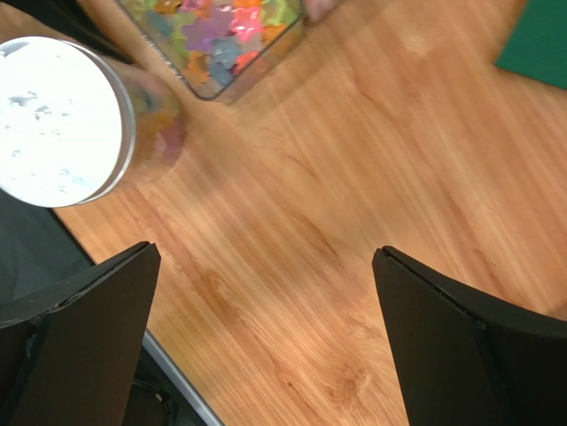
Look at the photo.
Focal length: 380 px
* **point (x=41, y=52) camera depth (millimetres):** 176
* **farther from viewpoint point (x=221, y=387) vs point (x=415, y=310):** point (x=221, y=387)
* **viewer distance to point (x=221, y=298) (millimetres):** 309
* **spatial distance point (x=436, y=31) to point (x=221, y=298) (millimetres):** 251
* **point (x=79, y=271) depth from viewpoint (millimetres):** 309
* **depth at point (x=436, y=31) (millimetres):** 261
